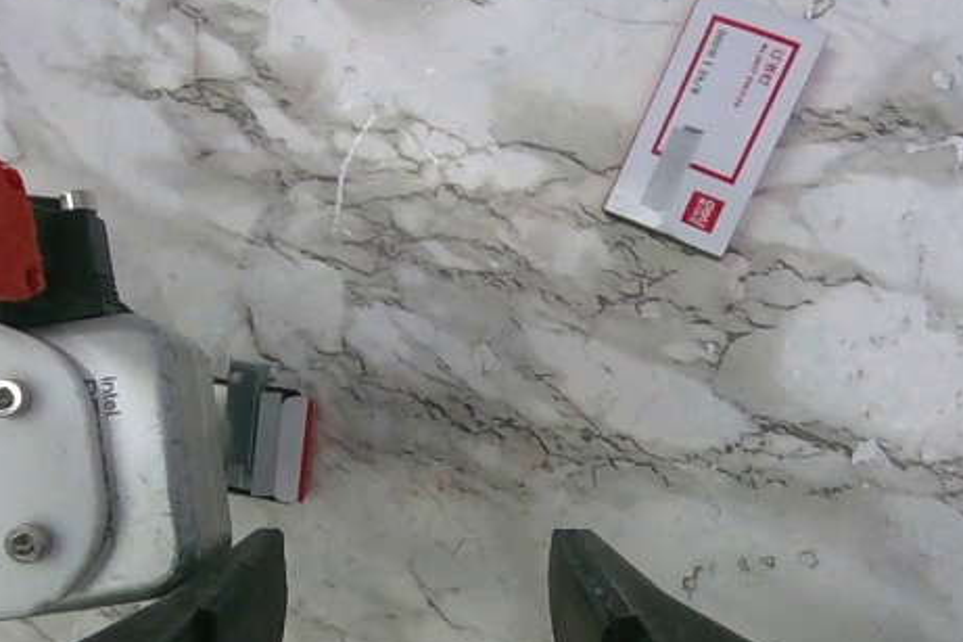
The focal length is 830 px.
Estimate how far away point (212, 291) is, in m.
0.306
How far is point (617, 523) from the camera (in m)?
0.271
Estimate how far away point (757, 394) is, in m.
0.255
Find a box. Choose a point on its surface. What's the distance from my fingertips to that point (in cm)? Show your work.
Where the fingertips would meet: pixel (417, 542), depth ≈ 14.9 cm
Box: pixel (740, 65), depth ≈ 23.8 cm
Ahead = object depth − fingertip depth = 23.8 − 14.9 = 8.9 cm
Right of the fingertips ≈ 9.0 cm
Down from the fingertips ≈ -12.7 cm
Total distance = √(ahead² + right² + down²) = √(8.9² + 9.0² + (-12.7)²) = 17.9 cm
